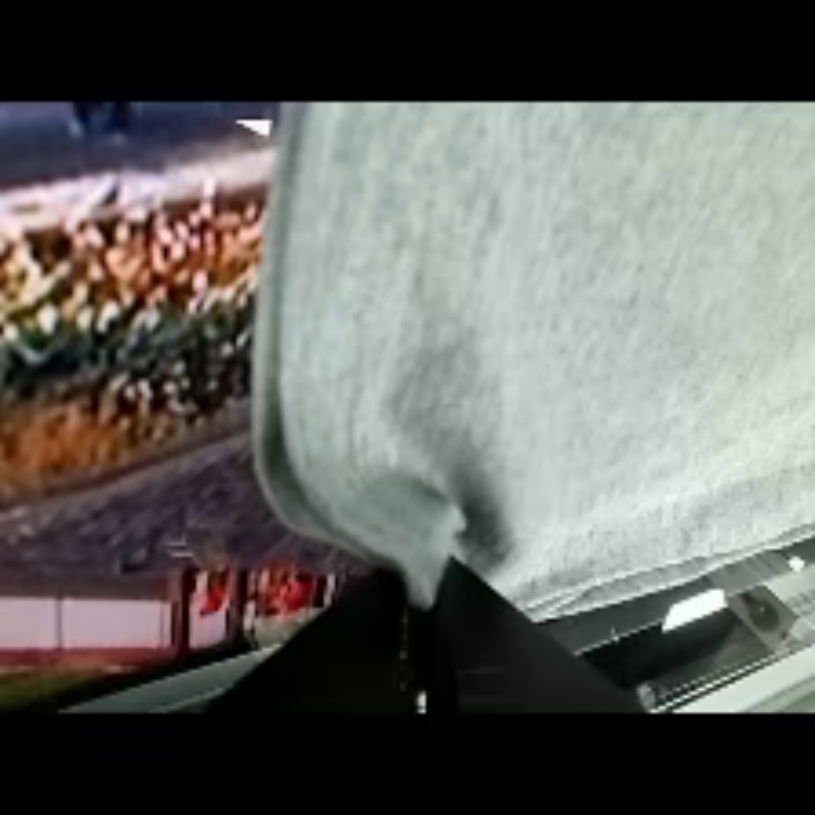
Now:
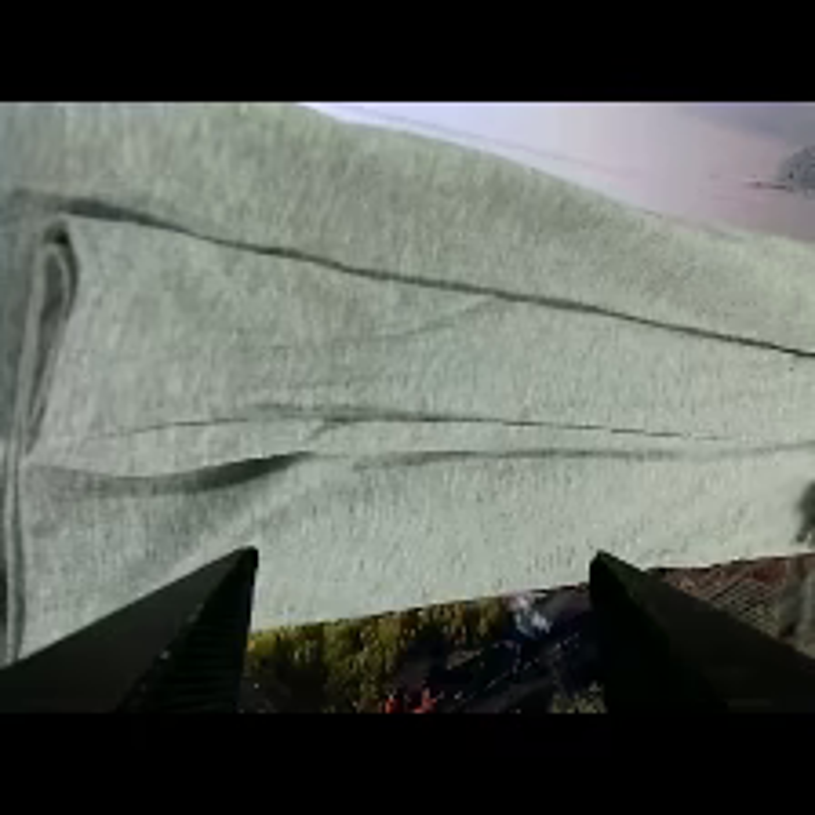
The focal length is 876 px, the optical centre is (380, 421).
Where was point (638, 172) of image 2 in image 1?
out of view
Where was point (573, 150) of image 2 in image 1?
out of view
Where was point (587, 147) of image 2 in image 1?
out of view
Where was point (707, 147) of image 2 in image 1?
out of view
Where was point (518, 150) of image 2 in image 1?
out of view
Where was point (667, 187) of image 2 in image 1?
out of view
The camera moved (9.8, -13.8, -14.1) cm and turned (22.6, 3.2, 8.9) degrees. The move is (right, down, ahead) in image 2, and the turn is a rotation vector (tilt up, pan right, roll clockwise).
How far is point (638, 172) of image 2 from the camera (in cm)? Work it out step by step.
Match in image 1: out of view, so can't triangulate
Depth ≈ 37.6 cm
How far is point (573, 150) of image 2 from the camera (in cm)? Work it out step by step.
Match in image 1: out of view, so can't triangulate
Depth ≈ 35.1 cm
